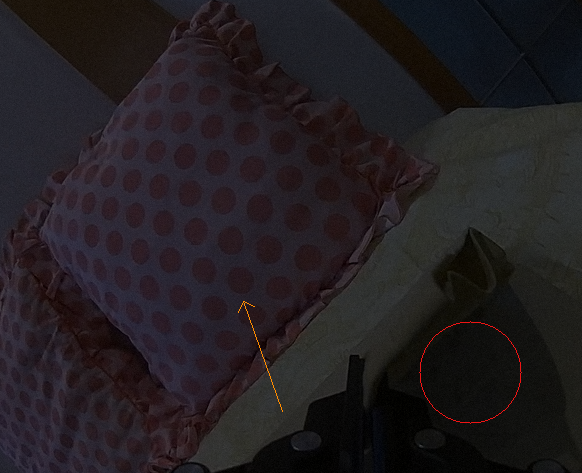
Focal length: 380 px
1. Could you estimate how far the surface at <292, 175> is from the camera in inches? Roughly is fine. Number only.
15
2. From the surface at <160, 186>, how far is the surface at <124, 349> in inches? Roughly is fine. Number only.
12
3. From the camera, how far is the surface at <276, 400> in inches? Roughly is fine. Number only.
12
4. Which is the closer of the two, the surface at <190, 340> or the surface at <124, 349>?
surface at <190, 340>
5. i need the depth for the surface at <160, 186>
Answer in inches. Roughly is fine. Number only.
16
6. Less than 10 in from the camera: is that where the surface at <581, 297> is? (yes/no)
Yes.
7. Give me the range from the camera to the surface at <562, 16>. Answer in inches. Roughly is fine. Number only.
37
